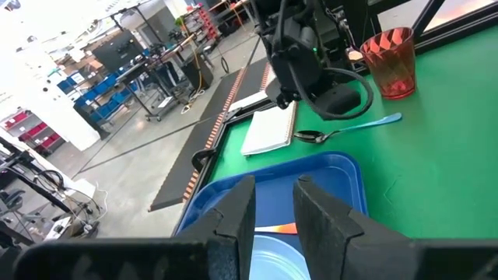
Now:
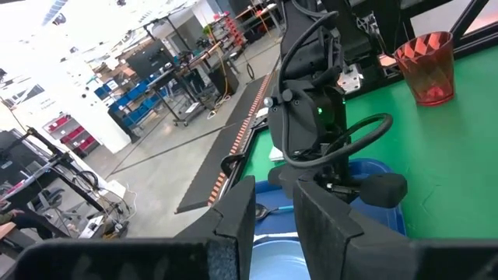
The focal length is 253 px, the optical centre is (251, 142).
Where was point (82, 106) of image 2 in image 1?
[43, 100]
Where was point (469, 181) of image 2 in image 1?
[428, 172]
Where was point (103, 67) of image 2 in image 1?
[67, 58]
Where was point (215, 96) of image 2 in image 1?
[189, 90]
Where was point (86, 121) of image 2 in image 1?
[49, 117]
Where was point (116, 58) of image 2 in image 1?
[81, 50]
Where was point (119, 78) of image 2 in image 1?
[85, 71]
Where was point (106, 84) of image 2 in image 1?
[70, 77]
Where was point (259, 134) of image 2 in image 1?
[231, 128]
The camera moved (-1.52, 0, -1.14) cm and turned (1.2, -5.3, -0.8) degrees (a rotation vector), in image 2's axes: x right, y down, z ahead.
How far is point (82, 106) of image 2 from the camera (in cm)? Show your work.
In image 1: (43, 100)
Lens distortion: small
With the camera's turn undone = (43, 100) rotated by (-1.2, 5.3, 0.8) degrees = (81, 106)
Parallax in x = 81 - 82 = -1 px, too small to triangulate
Depth: about 493.0 cm
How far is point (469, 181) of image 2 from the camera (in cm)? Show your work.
In image 1: (428, 172)
Lens distortion: small
With the camera's turn undone = (428, 172) rotated by (-1.2, 5.3, 0.8) degrees = (465, 183)
Parallax in x = 465 - 469 = -4 px, too small to triangulate
Depth: about 34.7 cm
